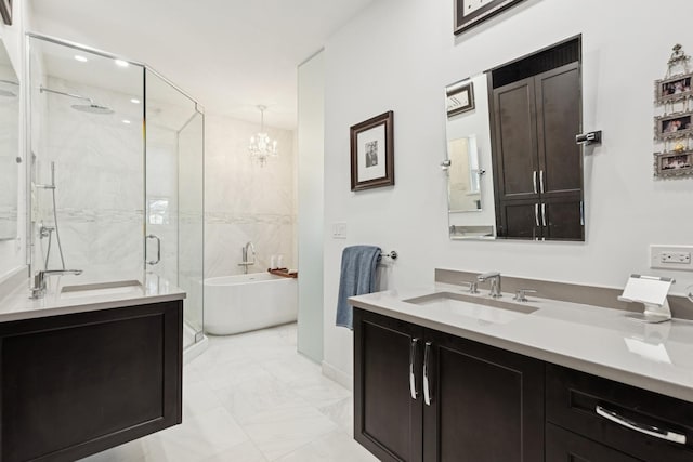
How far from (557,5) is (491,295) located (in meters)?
1.28

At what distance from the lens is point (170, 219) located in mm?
3455

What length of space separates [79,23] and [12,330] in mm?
2486

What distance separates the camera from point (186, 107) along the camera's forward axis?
354 centimetres

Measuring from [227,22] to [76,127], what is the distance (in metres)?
1.88

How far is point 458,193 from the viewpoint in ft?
5.84

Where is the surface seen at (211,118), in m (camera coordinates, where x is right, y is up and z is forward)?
(-1.84, 1.54, 4.57)

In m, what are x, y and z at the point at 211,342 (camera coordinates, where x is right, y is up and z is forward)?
(-1.43, -1.19, 3.56)

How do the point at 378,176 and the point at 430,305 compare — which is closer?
the point at 430,305

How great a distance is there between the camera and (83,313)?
4.66 ft

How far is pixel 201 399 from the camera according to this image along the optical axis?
2.36 m

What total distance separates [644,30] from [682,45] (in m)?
0.13

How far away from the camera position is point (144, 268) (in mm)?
3018

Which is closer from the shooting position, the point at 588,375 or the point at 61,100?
the point at 588,375

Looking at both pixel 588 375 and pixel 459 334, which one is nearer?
pixel 588 375

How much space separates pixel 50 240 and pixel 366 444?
293 centimetres

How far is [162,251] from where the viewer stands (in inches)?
130

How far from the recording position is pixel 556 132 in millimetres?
1400

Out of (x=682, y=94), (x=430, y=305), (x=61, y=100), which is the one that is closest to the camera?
(x=682, y=94)

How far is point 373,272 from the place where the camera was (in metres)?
2.21

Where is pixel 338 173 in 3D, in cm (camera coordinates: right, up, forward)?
(-7, 46, 268)

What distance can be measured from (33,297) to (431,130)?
7.03 feet

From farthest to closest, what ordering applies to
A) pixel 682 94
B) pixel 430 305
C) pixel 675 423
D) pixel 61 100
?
pixel 61 100 > pixel 430 305 > pixel 682 94 > pixel 675 423
